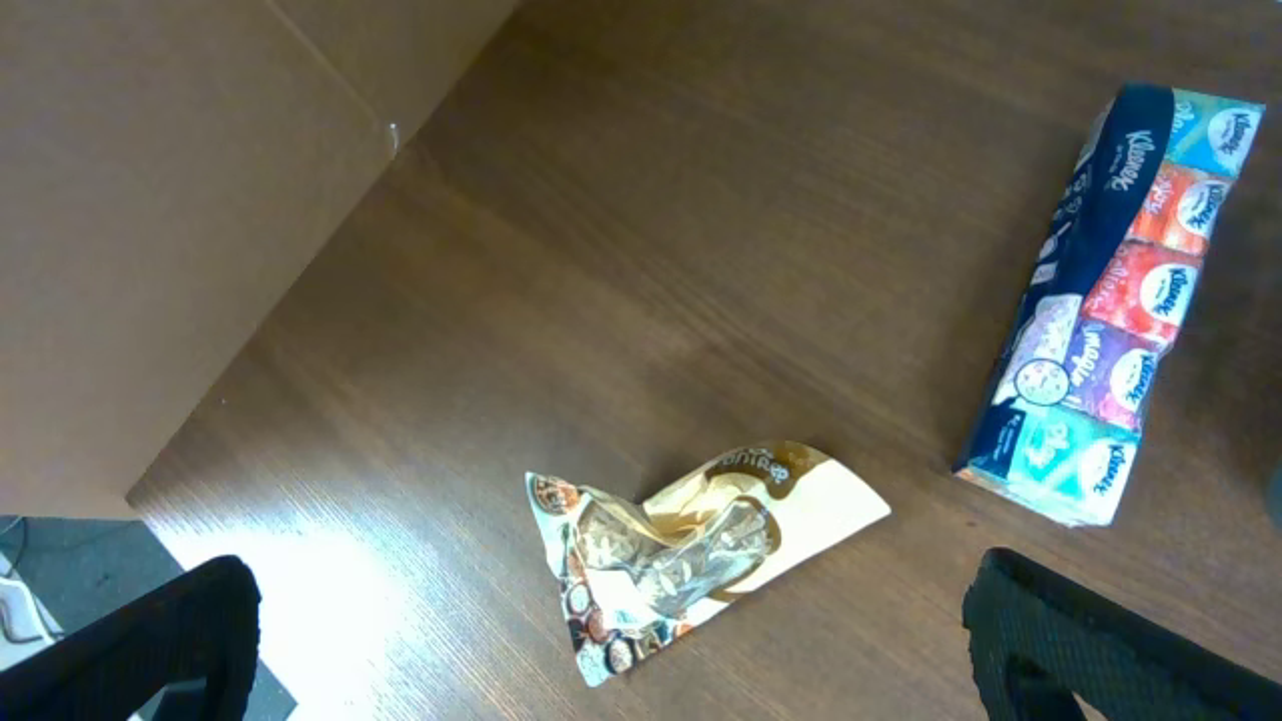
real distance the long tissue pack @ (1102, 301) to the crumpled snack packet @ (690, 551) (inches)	10.9
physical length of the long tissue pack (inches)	10.6
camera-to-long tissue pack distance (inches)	14.4
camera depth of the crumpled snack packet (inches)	15.4
